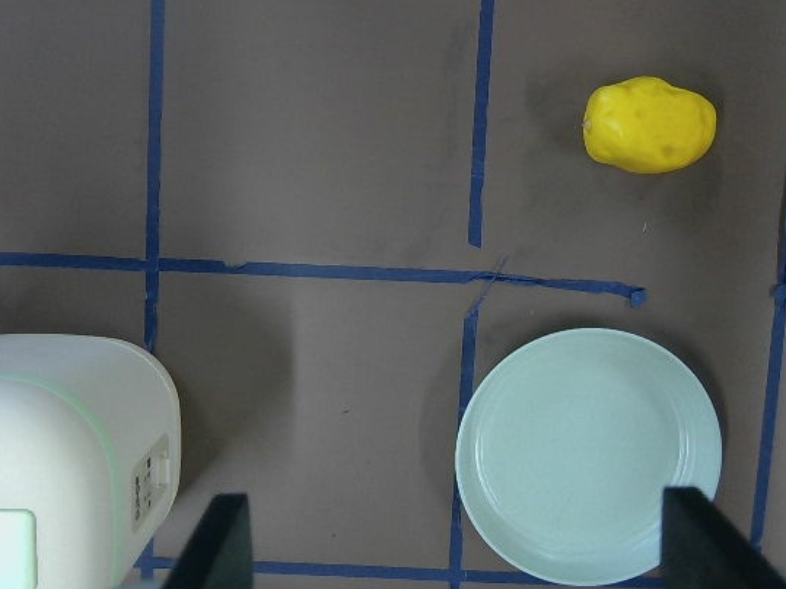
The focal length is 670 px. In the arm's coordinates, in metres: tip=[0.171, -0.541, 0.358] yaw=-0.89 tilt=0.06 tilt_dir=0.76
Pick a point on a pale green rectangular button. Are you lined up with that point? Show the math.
Pale green rectangular button: at (8, 527)
Where the gripper would land: (421, 323)
Error right in the image ≈ -0.215 m
Error up in the image ≈ -0.078 m
Image right, in the arm's axes = (cos(yaw), sin(yaw)) = (cos(-0.89), sin(-0.89)) = (0.629, -0.777)
Image up, in the arm's axes = (-sin(yaw), cos(yaw)) = (0.777, 0.629)
Move = error right × image right + error up × image up = -0.215 × (0.629, -0.777) + (-0.078) × (0.777, 0.629) = (-0.196, 0.118) m
Goal = tip + move = (0.171, -0.541) + (-0.196, 0.118) = (-0.025, -0.423) m
Distance to move = √((-0.196)² + 0.118²) = 0.229 m
Lined up (within 0.02 m)? 0.229 ≥ 0.02, so no
